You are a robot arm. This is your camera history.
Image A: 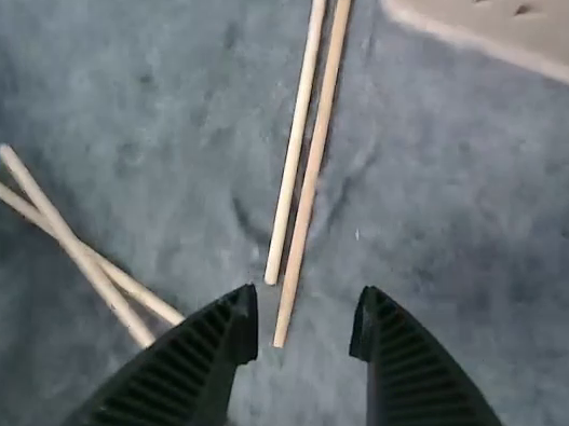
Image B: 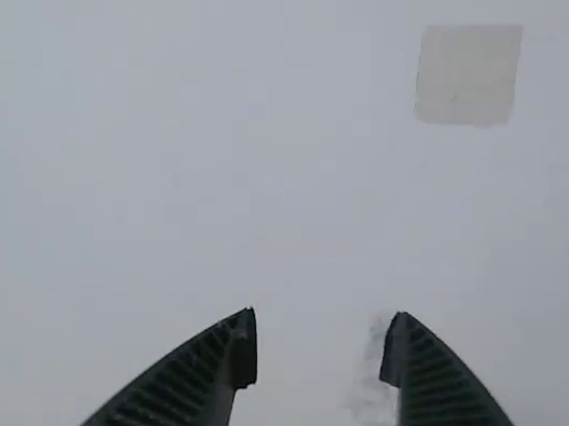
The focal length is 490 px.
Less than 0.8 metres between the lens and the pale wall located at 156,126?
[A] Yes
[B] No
A
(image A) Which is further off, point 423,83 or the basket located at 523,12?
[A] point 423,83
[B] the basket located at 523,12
A
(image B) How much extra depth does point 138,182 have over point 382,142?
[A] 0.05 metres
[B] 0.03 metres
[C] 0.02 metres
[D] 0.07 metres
A
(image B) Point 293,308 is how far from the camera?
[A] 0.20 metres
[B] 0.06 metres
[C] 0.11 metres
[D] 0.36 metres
D
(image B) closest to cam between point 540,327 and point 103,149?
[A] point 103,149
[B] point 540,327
B
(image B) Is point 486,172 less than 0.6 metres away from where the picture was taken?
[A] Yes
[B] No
A
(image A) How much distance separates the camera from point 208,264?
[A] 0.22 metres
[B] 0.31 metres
A
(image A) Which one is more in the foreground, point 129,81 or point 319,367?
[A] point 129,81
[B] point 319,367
B
